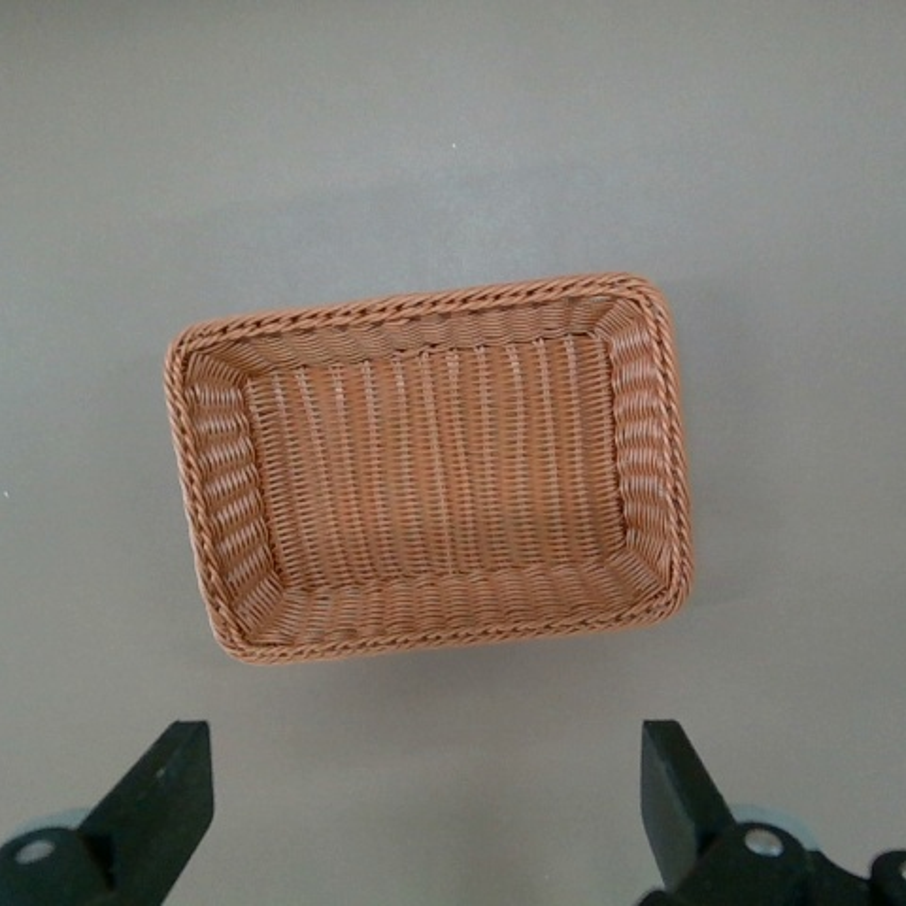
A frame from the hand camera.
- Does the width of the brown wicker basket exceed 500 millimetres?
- nope
